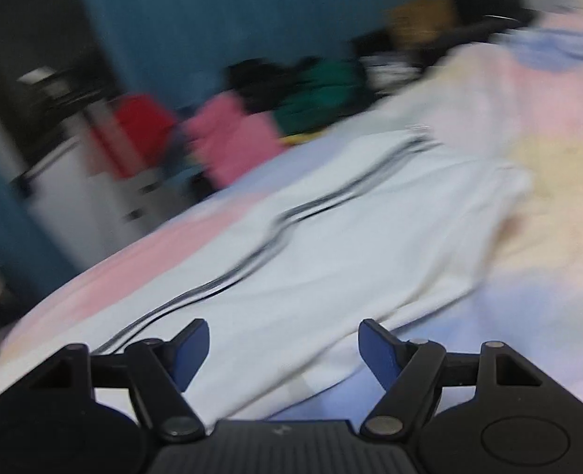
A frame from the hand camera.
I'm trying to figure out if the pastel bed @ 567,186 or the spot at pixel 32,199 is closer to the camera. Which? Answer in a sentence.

Of the pastel bed @ 567,186 and the spot at pixel 32,199, the lower depth value goes to the pastel bed @ 567,186.

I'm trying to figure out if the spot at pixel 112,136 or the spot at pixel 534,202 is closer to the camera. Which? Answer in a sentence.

Of the spot at pixel 112,136 and the spot at pixel 534,202, the lower depth value goes to the spot at pixel 534,202.

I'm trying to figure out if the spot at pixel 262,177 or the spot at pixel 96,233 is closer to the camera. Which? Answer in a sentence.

Of the spot at pixel 262,177 and the spot at pixel 96,233, the lower depth value goes to the spot at pixel 262,177.

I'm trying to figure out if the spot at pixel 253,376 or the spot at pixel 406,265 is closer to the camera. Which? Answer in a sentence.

Of the spot at pixel 253,376 and the spot at pixel 406,265, the lower depth value goes to the spot at pixel 253,376.

